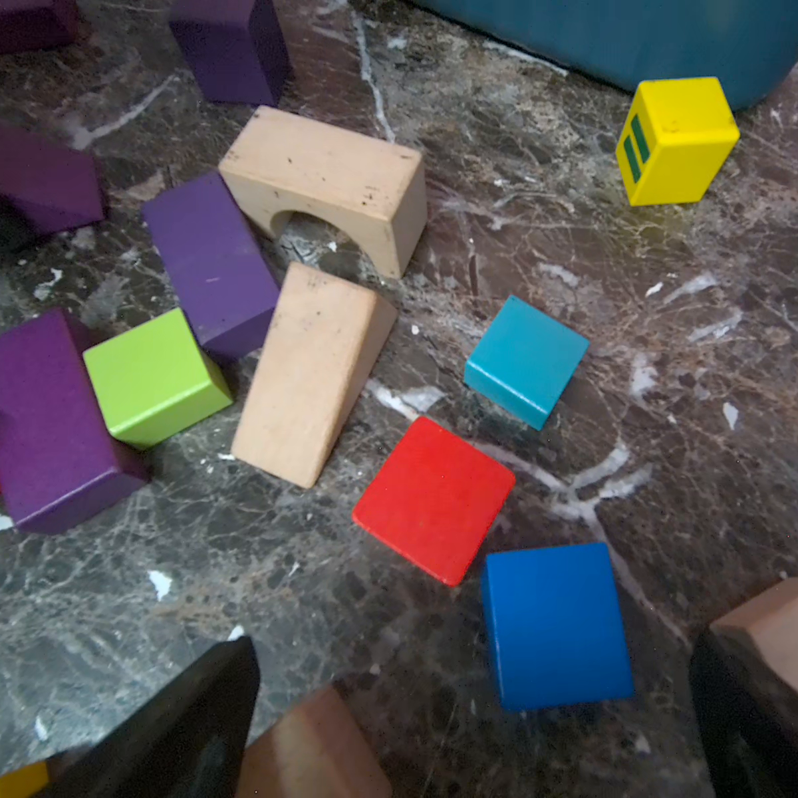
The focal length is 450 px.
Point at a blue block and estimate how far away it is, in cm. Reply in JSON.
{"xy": [549, 596], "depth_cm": 10.1}
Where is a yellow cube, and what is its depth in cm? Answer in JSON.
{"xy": [678, 137], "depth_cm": 15.3}
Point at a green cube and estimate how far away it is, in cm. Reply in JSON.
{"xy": [159, 386], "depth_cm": 13.2}
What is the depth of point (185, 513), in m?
0.135
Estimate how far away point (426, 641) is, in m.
0.125
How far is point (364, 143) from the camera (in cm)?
14.7
